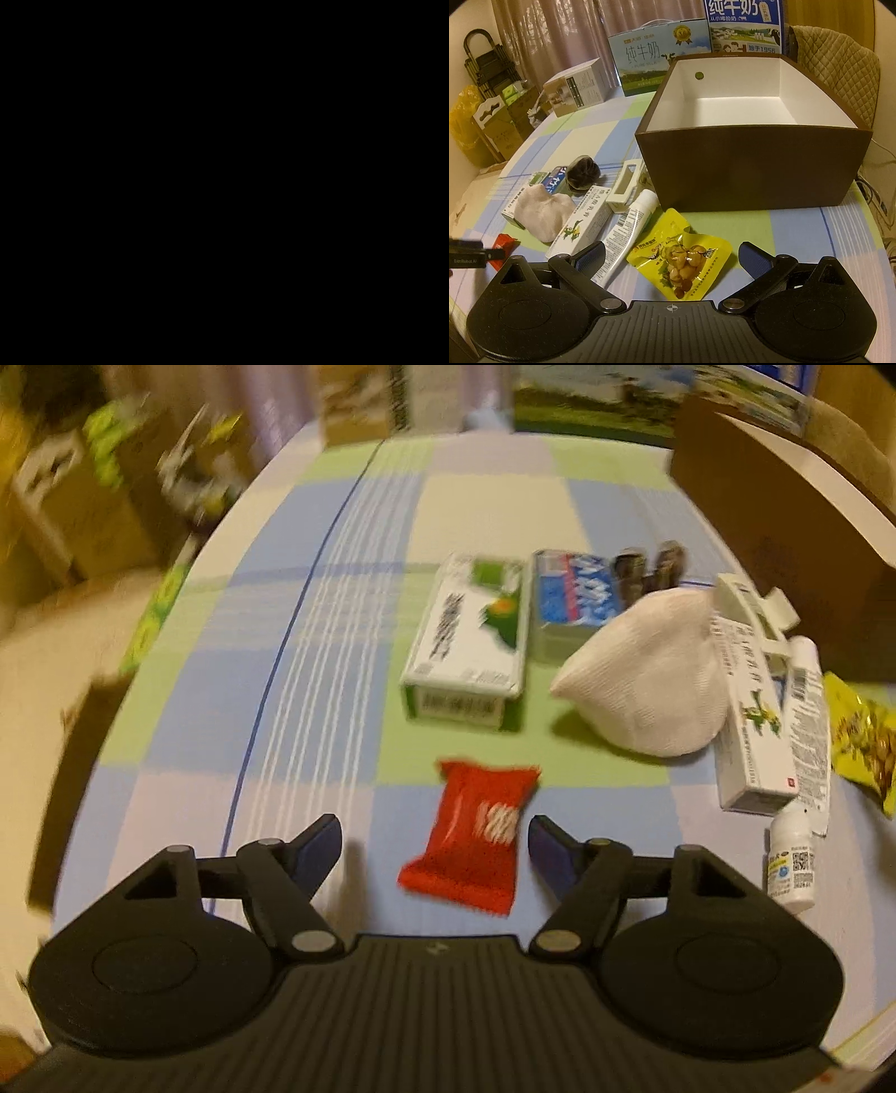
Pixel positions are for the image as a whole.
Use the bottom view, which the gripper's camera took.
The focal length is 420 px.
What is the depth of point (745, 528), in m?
0.279
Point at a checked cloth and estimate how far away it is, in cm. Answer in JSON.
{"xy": [314, 679], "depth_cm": 23.5}
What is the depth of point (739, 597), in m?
0.234
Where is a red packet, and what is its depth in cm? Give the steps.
Pixel: (474, 833)
Edges: (453, 903), (481, 764)
Apparent size = sqrt((481 - 453)^2 + (903 - 764)^2) = 142 px
Real size: about 6.2 cm
Depth = focal length * real size / apparent size = 420 * 6.2 / 142 = 18.3 cm
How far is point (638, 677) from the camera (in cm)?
16.7
